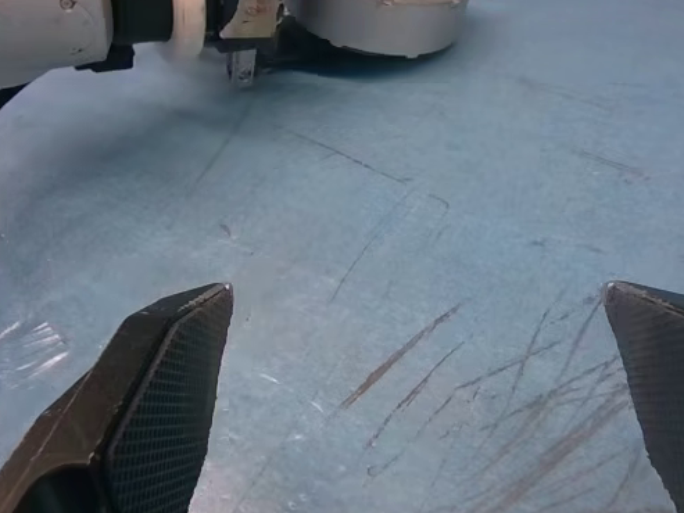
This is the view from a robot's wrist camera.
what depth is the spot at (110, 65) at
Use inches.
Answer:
roughly 9.3 in
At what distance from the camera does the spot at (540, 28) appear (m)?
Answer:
roughly 0.305 m
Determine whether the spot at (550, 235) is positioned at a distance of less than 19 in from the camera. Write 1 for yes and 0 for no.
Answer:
1
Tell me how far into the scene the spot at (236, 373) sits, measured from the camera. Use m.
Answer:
roughly 0.177 m
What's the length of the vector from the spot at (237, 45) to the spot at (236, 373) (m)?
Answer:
roughly 0.156 m
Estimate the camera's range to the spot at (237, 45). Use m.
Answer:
roughly 0.252 m
